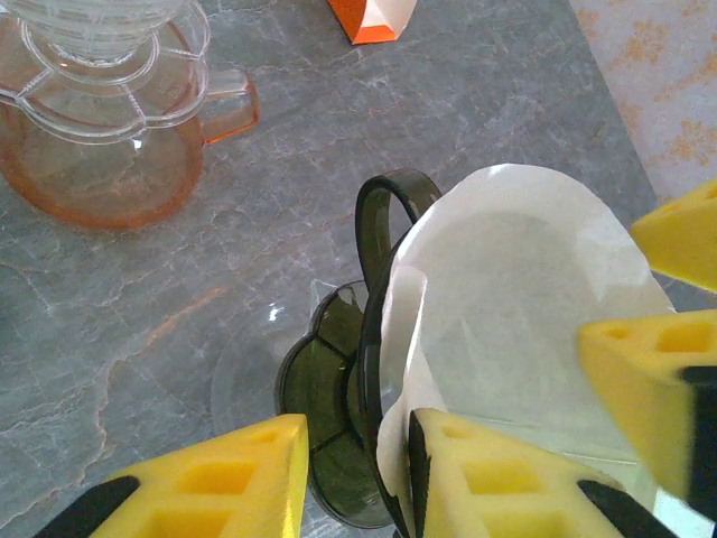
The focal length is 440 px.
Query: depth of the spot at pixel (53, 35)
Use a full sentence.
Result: The spot at pixel (53, 35) appears at a camera distance of 0.148 meters.
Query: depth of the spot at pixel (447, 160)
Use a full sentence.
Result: The spot at pixel (447, 160) appears at a camera distance of 0.387 meters.
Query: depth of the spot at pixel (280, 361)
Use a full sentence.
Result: The spot at pixel (280, 361) appears at a camera distance of 0.274 meters.
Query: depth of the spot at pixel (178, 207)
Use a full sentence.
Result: The spot at pixel (178, 207) appears at a camera distance of 0.271 meters.
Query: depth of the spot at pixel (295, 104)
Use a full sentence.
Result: The spot at pixel (295, 104) appears at a camera distance of 0.330 meters.
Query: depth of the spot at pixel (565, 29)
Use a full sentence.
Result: The spot at pixel (565, 29) appears at a camera distance of 0.543 meters.
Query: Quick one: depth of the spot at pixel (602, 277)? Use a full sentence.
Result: The distance from the camera to the spot at pixel (602, 277) is 0.127 meters.
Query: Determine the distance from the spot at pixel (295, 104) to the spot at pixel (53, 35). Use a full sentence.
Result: Taking depth into account, the spot at pixel (295, 104) and the spot at pixel (53, 35) are 0.196 meters apart.
